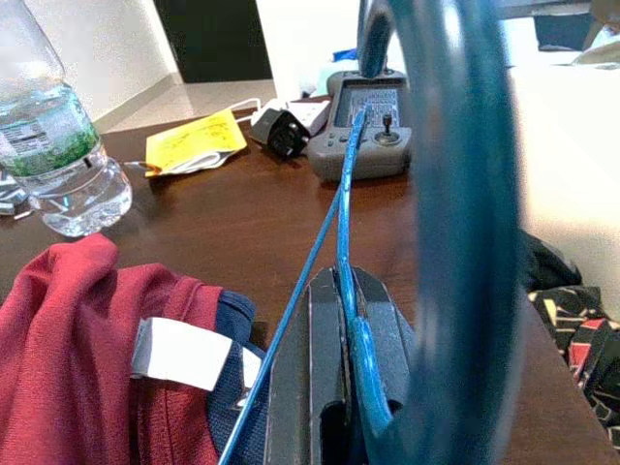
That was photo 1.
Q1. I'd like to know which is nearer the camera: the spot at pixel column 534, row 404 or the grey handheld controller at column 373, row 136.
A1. spot at pixel column 534, row 404

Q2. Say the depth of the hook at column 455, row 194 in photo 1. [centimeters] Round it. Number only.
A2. 4

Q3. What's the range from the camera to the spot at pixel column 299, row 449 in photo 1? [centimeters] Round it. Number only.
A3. 6

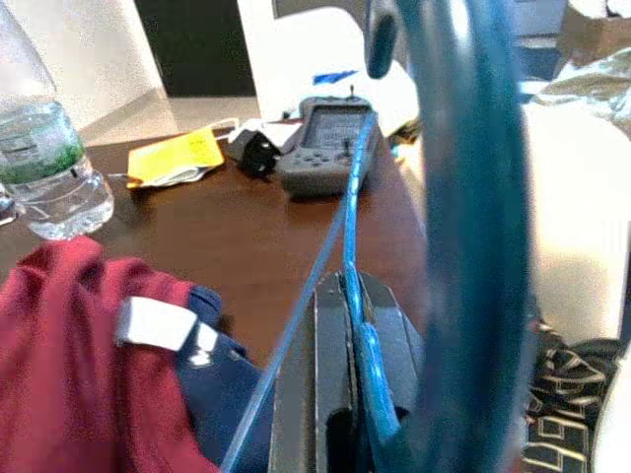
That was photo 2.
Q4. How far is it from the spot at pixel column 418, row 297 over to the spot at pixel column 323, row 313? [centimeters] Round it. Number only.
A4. 24

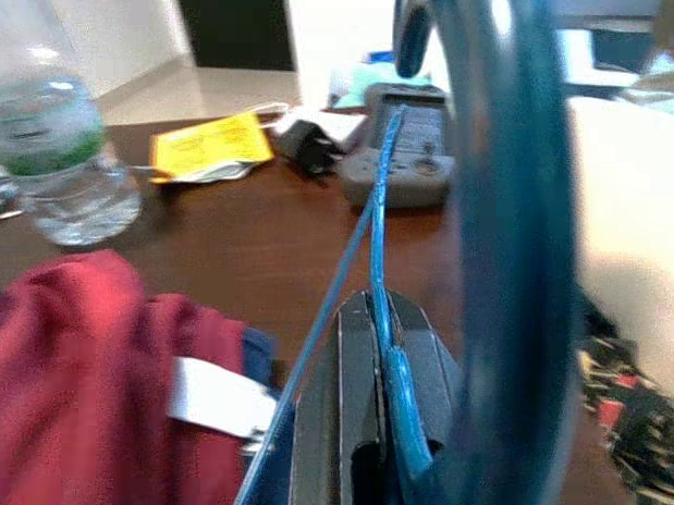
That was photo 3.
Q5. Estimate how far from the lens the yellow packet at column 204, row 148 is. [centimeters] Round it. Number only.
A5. 50

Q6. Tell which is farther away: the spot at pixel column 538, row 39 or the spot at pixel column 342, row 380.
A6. spot at pixel column 342, row 380

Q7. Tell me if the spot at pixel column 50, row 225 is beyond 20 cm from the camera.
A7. yep

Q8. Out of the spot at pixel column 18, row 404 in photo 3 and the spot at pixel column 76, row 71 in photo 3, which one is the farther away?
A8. spot at pixel column 76, row 71 in photo 3

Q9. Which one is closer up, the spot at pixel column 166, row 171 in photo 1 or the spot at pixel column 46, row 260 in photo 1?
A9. spot at pixel column 46, row 260 in photo 1

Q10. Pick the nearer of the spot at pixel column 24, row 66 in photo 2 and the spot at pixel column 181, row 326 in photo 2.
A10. spot at pixel column 181, row 326 in photo 2

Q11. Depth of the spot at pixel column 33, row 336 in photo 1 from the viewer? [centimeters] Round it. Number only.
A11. 13

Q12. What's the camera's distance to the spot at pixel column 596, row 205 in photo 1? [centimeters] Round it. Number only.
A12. 42

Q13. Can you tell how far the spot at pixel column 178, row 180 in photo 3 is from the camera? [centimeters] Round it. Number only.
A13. 45

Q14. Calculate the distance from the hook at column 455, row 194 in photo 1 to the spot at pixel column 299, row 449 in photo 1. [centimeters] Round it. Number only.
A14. 4

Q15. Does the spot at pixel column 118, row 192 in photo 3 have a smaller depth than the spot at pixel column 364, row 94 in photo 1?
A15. yep

